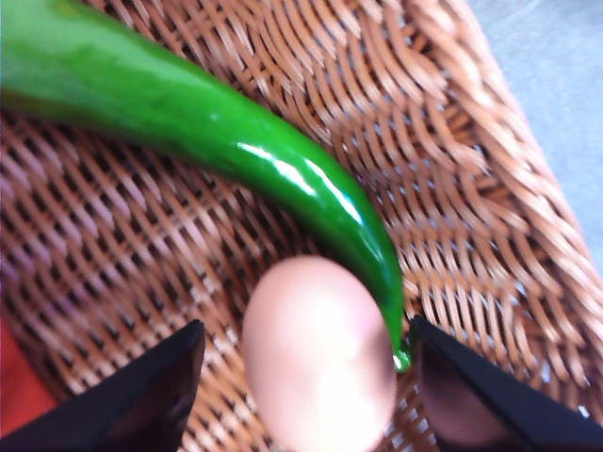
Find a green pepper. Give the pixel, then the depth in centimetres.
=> column 236, row 141, 11.1 centimeters
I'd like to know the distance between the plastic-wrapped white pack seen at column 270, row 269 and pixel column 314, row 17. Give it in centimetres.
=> The camera can't see the plastic-wrapped white pack from here.
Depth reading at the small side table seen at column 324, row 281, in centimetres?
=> I can't tell, because I don't see any small side table.
